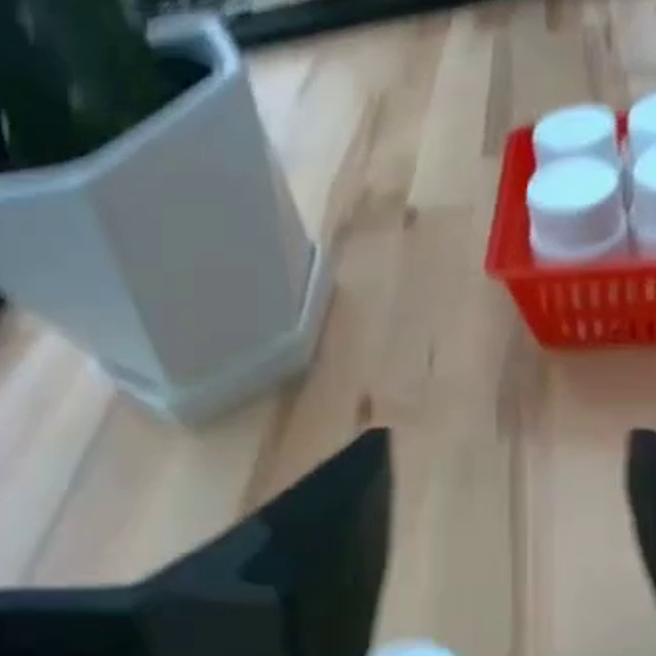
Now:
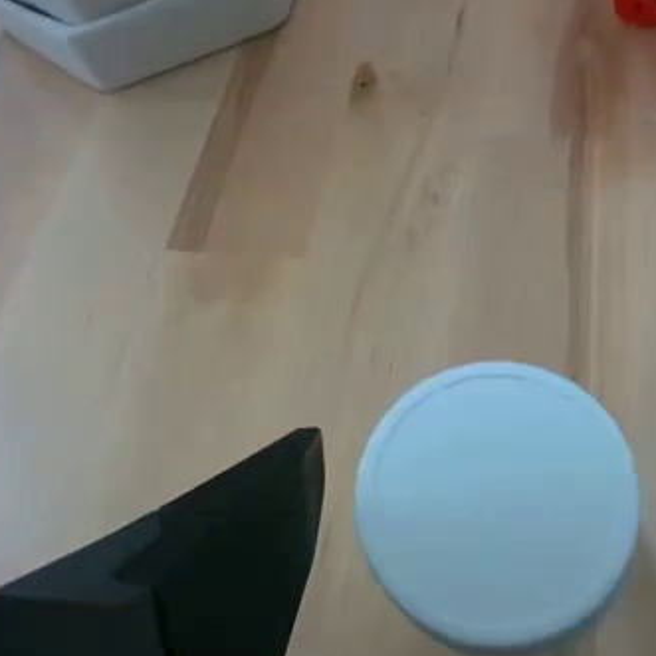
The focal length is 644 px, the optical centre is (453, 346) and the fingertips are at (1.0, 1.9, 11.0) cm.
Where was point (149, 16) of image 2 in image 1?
[220, 383]
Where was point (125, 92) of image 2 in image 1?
[201, 432]
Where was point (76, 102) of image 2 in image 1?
[169, 437]
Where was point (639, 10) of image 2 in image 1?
[550, 342]
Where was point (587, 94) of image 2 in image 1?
[520, 401]
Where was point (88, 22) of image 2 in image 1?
[178, 390]
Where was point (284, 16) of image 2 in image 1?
[306, 371]
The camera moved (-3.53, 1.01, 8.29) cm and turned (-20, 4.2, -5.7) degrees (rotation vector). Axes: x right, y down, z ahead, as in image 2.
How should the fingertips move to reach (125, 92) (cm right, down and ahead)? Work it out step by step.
Match in image 1: (201, 432)
Lens distortion: small
With the camera's turn undone = (201, 432) rotated by (20, -4.2, 5.7) degrees = (142, 174)
Shift in y = 174 - 92 = 82 px
Pixels from centre = 174 - 346 = -172 px
Depth = (focal length * move down - pixels from centre * move ahead) / shift = (644 * 1.01 - (-172) * 8.29) / 82 = (650.44 - (-1425.88)) / 82 = 2076.32 / 82 = 25.3 cm
Right of the camera ~ -13.0 cm
Down from the camera ~ -10.1 cm
From the fingertips = (right, down, depth) - fingertips = (-13.0, -10.1, 25.3) - (1.0, 1.9, 11.0) = (-14.0, -12.0, 14.3) cm
Between the fingers? no
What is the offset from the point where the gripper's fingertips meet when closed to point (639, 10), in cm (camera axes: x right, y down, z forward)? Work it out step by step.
Match in image 1: (550, 342)
Lens distortion: small
With the camera's turn undone = (550, 342) rotated by (20, -4.2, 5.7) degrees = (518, 117)
Shift in x = 518 - 639 = -121 px
Pixels from centre = 518 - 453 = 65 px
Depth = (focal length * move right - pixels from centre * move ahead) / shift = (644 * (-3.53) - 65 * 8.29) / (-121) = (-2273.32 - 538.85) / (-121) = -2812.17 / (-121) = 23.2 cm
Right of the camera = (x - centre x) * depth / focal length = (639 - 453) * 23.2 / 644 = 6.7 cm
Down from the camera = (y - centre y) * depth / focal length = (10 - 346) * 23.2 / 644 = -12.1 cm
From the fingertips = (right, down, depth) - fingertips = (6.7, -12.1, 23.2) - (1.0, 1.9, 11.0) = (5.7, -14.0, 12.2) cm
Between the fingers? no
